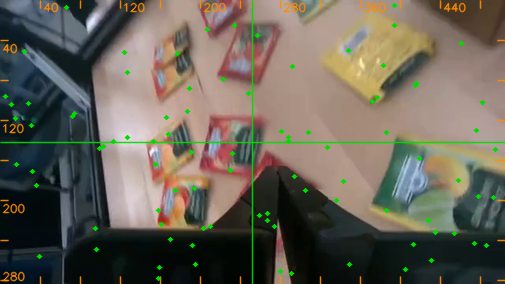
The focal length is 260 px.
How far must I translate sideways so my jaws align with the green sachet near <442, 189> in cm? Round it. right by 12
